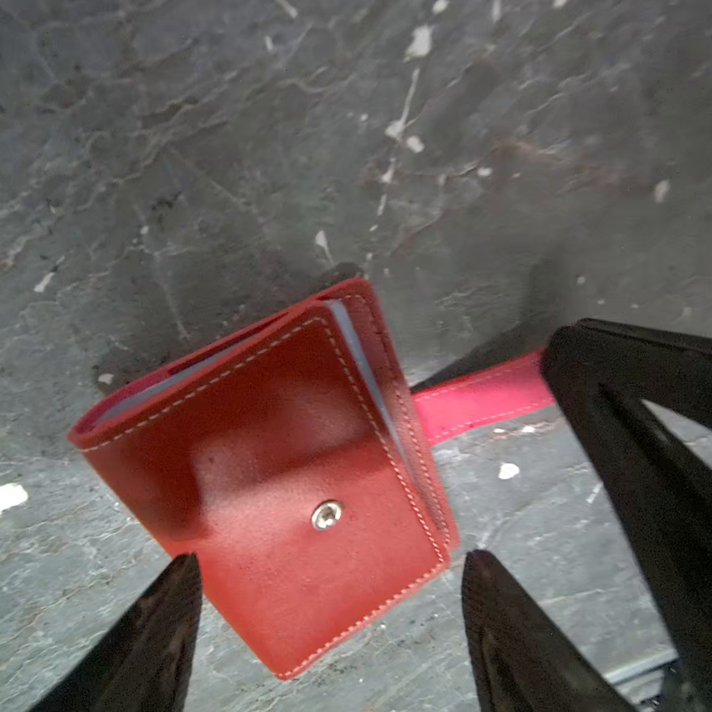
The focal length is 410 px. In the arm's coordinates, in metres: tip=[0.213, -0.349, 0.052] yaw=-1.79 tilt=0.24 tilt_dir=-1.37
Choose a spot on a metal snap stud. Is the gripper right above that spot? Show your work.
Metal snap stud: at (328, 511)
Going straight down, the gripper lands at: (314, 519)
Error right in the image ~ 0.004 m
Error up in the image ~ 0.001 m
Image right, in the arm's axes = (cos(yaw), sin(yaw)) = (cos(-1.79), sin(-1.79)) = (-0.217, -0.976)
Image up, in the arm's axes = (-sin(yaw), cos(yaw)) = (0.976, -0.217)
Move = error right * image right + error up * image up = 0.004 * (-0.217, -0.976) + 0.001 * (0.976, -0.217) = (0.000, -0.004) m
Goal = tip + move = (0.213, -0.349) + (0.000, -0.004) = (0.213, -0.353) m
Length of the move = sqrt(0.000**2 + (-0.004)**2) = 0.004 m
Lined up (within 0.02 m)? 0.004 < 0.02, so yes
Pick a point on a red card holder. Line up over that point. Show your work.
Red card holder: at (275, 425)
Going straight down, the gripper lands at: (314, 519)
Error right in the image ~ -0.010 m
Error up in the image ~ 0.030 m
Image right, in the arm's axes = (cos(yaw), sin(yaw)) = (cos(-1.79), sin(-1.79)) = (-0.217, -0.976)
Image up, in the arm's axes = (-sin(yaw), cos(yaw)) = (0.976, -0.217)
Move = error right * image right + error up * image up = -0.010 * (-0.217, -0.976) + 0.030 * (0.976, -0.217) = (0.031, 0.003) m
Goal = tip + move = (0.213, -0.349) + (0.031, 0.003) = (0.244, -0.346) m
Length of the move = sqrt(0.031**2 + 0.003**2) = 0.031 m
Lined up to begin with (within 0.02 m)? 0.031 >= 0.02, so no
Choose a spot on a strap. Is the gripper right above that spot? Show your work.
Strap: at (503, 392)
Going straight down, the gripper lands at: (314, 519)
Error right in the image ~ 0.065 m
Error up in the image ~ 0.021 m
Image right, in the arm's axes = (cos(yaw), sin(yaw)) = (cos(-1.79), sin(-1.79)) = (-0.217, -0.976)
Image up, in the arm's axes = (-sin(yaw), cos(yaw)) = (0.976, -0.217)
Move = error right * image right + error up * image up = 0.065 * (-0.217, -0.976) + 0.021 * (0.976, -0.217) = (0.006, -0.068) m
Goal = tip + move = (0.213, -0.349) + (0.006, -0.068) = (0.219, -0.417) m
Length of the move = sqrt(0.006**2 + (-0.068)**2) = 0.068 m
Lined up (within 0.02 m)? 0.068 >= 0.02, so no
